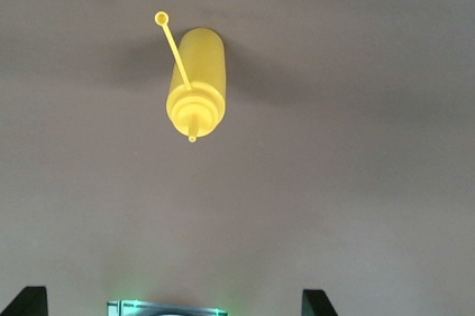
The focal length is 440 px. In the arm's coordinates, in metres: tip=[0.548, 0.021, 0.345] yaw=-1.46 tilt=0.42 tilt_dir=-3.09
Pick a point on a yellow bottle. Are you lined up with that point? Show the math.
Yellow bottle: at (198, 89)
Going straight down, the gripper lands at: (197, 79)
Offset right in the image ~ 0.001 m
Offset up in the image ~ -0.004 m
Image right, in the arm's axes = (cos(yaw), sin(yaw)) = (cos(-1.46), sin(-1.46)) = (0.111, -0.994)
Image up, in the arm's axes = (-sin(yaw), cos(yaw)) = (0.994, 0.111)
Move = offset right * image right + offset up * image up = 0.001 * (0.111, -0.994) + (-0.004) * (0.994, 0.111) = (-0.004, -0.001) m
Target = tip + move = (0.548, 0.021) + (-0.004, -0.001) = (0.544, 0.020) m
Length of the move = sqrt((-0.004)**2 + (-0.001)**2) = 0.004 m
Lined up (within 0.02 m)? 0.004 < 0.02, so yes
